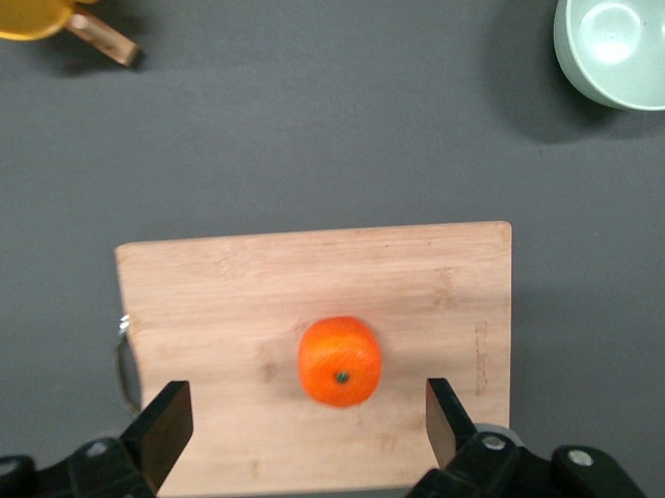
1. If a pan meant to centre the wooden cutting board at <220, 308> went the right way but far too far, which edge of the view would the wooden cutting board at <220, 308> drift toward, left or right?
right
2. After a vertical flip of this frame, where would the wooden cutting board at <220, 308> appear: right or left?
left
